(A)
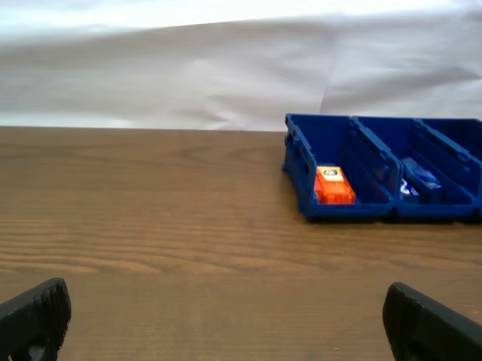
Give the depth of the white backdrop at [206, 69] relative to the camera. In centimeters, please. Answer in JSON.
{"answer_cm": 56.6}
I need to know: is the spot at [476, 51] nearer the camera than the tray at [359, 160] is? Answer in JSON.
{"answer": false}
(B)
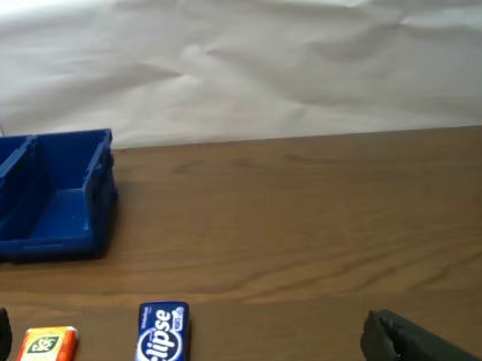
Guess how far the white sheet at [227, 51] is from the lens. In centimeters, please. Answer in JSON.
{"answer_cm": 53.3}
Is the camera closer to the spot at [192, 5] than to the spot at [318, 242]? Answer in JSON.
{"answer": false}
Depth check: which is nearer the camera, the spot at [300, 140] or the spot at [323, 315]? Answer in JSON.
{"answer": "spot at [323, 315]"}
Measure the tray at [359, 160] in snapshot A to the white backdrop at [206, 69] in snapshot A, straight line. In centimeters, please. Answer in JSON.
{"answer_cm": 29.9}
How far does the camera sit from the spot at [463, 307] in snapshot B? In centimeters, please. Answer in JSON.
{"answer_cm": 32.2}
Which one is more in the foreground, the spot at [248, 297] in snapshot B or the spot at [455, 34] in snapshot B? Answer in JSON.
{"answer": "spot at [248, 297] in snapshot B"}
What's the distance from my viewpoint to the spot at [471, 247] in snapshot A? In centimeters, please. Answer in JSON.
{"answer_cm": 38.4}
